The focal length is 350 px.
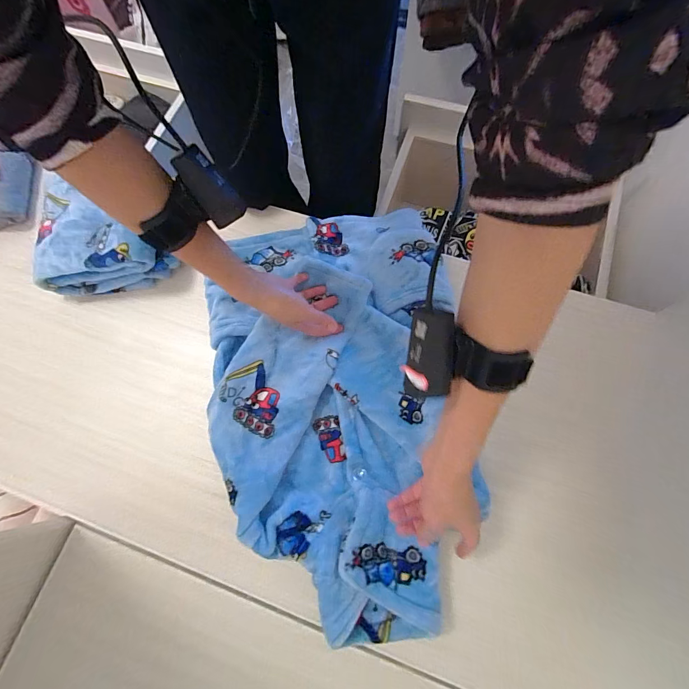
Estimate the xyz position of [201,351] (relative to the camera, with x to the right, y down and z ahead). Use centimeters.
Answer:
(-22.2, 1.1, 54.7)

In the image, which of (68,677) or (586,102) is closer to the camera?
(586,102)

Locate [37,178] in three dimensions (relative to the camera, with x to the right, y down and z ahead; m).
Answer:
(-0.556, -0.300, 0.635)

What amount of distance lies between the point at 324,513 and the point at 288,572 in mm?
99

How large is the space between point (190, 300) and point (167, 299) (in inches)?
1.56

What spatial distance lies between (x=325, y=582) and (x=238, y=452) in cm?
17.9

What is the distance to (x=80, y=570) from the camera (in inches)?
18.28

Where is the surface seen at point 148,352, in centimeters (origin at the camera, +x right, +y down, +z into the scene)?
(-30.7, 1.2, 54.9)

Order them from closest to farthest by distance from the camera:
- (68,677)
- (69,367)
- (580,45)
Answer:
1. (580,45)
2. (68,677)
3. (69,367)

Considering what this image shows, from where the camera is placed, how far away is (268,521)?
0.431m

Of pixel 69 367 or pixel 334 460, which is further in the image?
pixel 69 367

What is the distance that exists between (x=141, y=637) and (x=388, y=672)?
1.104ft

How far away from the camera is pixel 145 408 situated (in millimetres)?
520

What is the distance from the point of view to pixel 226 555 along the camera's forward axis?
455 mm

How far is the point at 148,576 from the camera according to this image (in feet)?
1.628

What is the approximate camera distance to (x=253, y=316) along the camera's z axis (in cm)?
52.2

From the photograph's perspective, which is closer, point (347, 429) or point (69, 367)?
point (347, 429)

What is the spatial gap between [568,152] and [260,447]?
0.412 metres

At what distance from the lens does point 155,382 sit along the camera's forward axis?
534 mm

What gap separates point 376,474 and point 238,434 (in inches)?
7.19

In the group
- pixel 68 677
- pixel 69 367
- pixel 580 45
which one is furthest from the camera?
pixel 69 367

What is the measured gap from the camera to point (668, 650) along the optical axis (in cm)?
34.0

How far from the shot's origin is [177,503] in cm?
46.6
